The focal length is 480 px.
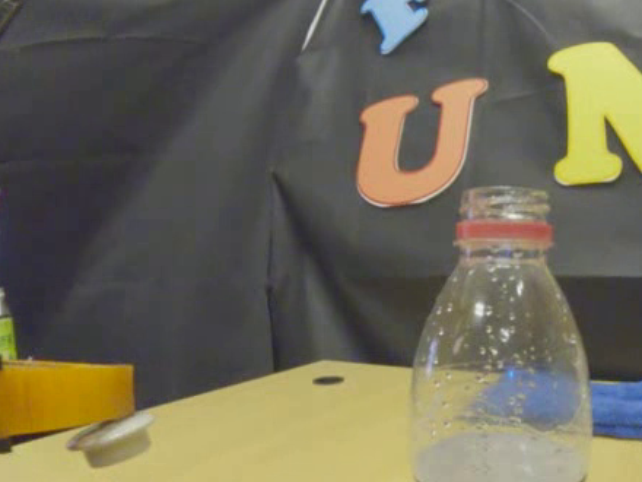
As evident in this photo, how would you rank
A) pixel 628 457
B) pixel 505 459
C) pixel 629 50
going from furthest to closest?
pixel 629 50, pixel 628 457, pixel 505 459

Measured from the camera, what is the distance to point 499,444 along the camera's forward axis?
119mm

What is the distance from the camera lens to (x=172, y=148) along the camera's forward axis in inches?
48.48

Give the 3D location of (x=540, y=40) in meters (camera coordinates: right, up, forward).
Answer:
(0.345, 0.455, 0.780)

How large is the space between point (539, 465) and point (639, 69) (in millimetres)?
793

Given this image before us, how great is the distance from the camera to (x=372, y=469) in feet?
1.30

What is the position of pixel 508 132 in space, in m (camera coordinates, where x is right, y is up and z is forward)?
(0.308, 0.233, 0.801)

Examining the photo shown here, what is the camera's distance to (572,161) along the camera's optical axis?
2.301 ft

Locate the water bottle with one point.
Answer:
[499, 453]

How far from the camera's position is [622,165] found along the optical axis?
2.096 feet

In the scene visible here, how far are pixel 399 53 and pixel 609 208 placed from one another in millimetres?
637

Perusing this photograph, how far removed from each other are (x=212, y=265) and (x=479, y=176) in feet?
2.14

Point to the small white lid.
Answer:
[110,438]

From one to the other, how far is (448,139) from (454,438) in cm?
83.7

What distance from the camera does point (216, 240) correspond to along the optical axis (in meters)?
1.17

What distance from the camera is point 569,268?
679 mm

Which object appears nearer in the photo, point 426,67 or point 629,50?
point 629,50

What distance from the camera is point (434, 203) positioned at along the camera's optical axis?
0.89 m

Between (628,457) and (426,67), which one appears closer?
(628,457)
